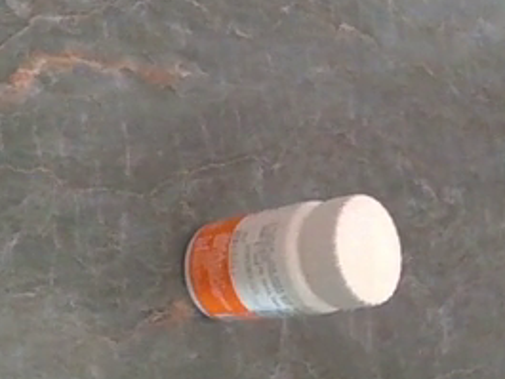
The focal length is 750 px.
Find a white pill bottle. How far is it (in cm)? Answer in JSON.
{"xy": [307, 256], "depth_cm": 27.1}
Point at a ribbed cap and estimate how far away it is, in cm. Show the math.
Position in the image: (351, 237)
Endpoints: (342, 198), (358, 306)
Size in the image = √((358 − 342)² + (306 − 198)²) = 109 px
Physical size ≈ 3.9 cm
Depth = focal length × physical size ÷ size in the image = 750 × 3.9 ÷ 109 = 26.8 cm
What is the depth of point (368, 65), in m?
0.454
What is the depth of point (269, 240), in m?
0.284
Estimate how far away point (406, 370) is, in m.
0.422
